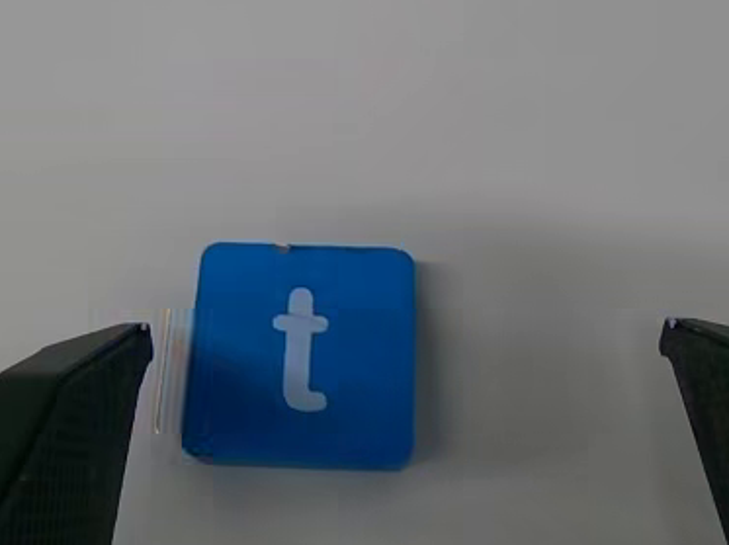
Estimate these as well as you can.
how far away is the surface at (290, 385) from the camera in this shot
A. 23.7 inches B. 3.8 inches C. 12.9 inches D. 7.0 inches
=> B. 3.8 inches
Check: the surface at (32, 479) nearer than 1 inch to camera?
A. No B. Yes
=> A. No
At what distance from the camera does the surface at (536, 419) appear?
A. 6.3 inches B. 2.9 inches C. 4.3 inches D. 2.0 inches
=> C. 4.3 inches
